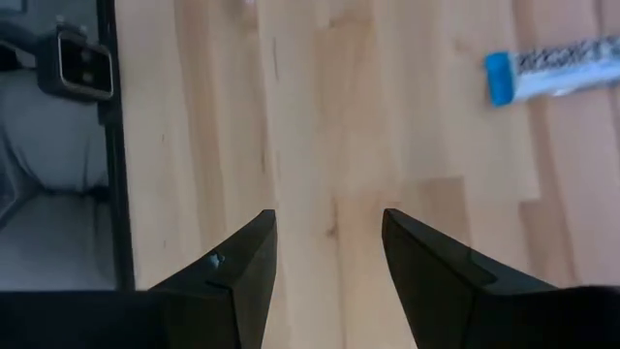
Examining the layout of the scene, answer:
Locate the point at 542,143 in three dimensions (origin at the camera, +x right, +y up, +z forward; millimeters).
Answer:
(148, 18, 197)

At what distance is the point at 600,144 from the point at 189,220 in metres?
0.292

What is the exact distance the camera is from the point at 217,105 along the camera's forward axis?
0.260m

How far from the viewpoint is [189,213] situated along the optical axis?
26.4 centimetres

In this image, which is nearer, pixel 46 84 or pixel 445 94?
pixel 445 94

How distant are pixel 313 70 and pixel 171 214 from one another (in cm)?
16.8

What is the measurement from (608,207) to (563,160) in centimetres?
3.7

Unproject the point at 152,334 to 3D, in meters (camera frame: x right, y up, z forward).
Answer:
(-0.017, -0.018, 0.035)

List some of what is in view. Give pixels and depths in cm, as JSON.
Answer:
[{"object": "blue-and-white bar", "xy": [552, 72], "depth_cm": 18.7}]

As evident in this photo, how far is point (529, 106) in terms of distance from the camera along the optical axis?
0.656 feet

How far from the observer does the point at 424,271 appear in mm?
79

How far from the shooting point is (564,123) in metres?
0.195

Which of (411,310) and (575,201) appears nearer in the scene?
(411,310)

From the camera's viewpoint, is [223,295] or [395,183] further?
[395,183]

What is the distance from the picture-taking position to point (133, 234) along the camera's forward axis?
27.9cm

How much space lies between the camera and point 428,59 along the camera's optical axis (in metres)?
0.217

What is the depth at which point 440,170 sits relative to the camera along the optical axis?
0.700 ft

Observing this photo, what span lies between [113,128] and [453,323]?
0.311m
